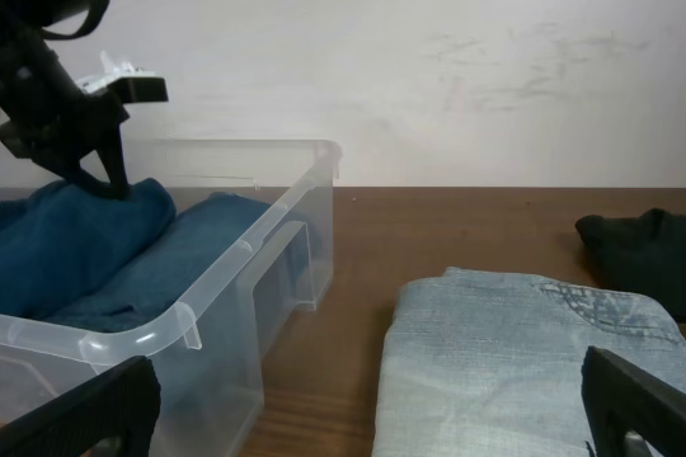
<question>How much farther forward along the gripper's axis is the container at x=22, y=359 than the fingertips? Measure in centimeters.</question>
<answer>The along-axis distance from the fingertips to the container at x=22, y=359 works out to 8.0 centimeters.</answer>
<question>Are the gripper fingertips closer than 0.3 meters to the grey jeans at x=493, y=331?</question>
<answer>Yep</answer>
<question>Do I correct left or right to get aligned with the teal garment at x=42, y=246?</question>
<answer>Measured against the claw, the teal garment at x=42, y=246 lies left.</answer>
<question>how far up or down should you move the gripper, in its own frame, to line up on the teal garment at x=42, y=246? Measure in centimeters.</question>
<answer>The TCP, moving up or down in the tool frame to center on the teal garment at x=42, y=246, needs to go 8.6 centimeters down.</answer>
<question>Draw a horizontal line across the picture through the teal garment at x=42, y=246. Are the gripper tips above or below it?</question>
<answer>The gripper tips appear below the teal garment at x=42, y=246 in the picture.</answer>
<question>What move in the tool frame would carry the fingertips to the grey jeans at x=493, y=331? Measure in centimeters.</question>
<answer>Measured from the fingertips in the end effector's frame, the grey jeans at x=493, y=331 lies 9.2 centimeters right, 10.6 centimeters down and 14.8 centimeters forward.</answer>
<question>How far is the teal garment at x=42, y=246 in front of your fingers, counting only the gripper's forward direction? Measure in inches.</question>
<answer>Along the tool axis, the teal garment at x=42, y=246 sits beyond the tool tip by 9.1 inches.</answer>
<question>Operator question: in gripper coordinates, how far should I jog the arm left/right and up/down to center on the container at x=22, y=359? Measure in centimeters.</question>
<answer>The sideways and vertical offset from the gripper's axis to the container at x=22, y=359 is 16.1 centimeters left and 7.0 centimeters down.</answer>
